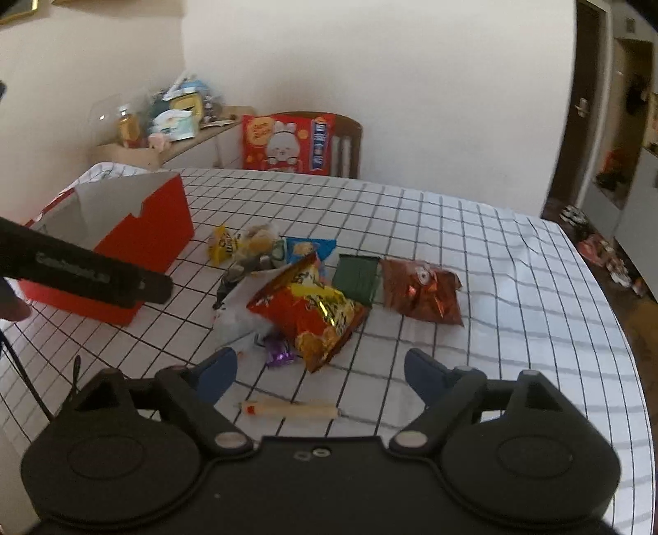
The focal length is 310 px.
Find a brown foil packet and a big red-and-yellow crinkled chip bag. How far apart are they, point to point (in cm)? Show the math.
Brown foil packet: at (423, 293), depth ~ 29.5 cm
Big red-and-yellow crinkled chip bag: at (312, 313), depth ~ 25.4 cm
Offset in the image plane ~ 11.0 cm
Depth offset = 29.5 - 25.4 = 4.1 cm
Distance = sqrt(offset in the image plane**2 + depth offset**2) = sqrt(11.0**2 + 4.1**2) = 11.7 cm
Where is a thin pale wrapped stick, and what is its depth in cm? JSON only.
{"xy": [291, 409], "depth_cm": 23.9}
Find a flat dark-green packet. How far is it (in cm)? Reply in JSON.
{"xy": [357, 276], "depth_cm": 36.3}
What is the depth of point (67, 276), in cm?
9.1
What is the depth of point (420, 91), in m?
0.921
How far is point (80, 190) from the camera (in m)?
0.422
